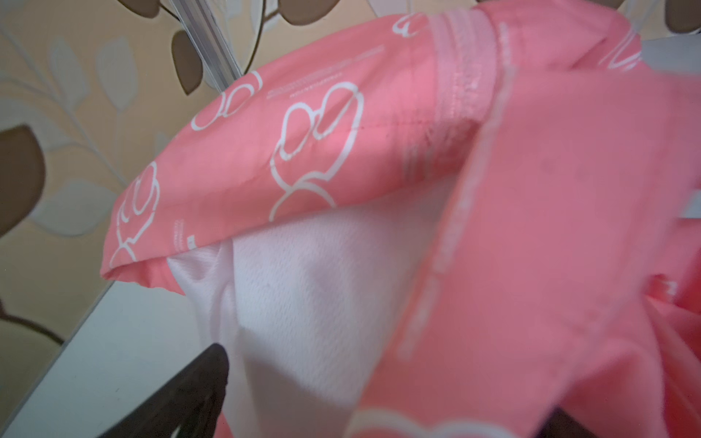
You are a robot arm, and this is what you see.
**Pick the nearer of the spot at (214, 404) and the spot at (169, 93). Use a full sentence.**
Of the spot at (214, 404) and the spot at (169, 93), nearest the camera position is the spot at (214, 404).

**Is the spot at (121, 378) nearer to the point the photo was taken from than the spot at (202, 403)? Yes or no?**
No

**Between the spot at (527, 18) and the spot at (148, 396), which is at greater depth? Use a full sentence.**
Of the spot at (527, 18) and the spot at (148, 396), the more remote from the camera is the spot at (148, 396).

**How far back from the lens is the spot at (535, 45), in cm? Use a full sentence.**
The depth of the spot at (535, 45) is 7.2 cm.

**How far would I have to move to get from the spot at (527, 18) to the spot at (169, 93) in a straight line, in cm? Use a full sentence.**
As the crow flies, the spot at (527, 18) to the spot at (169, 93) is 42.9 cm.

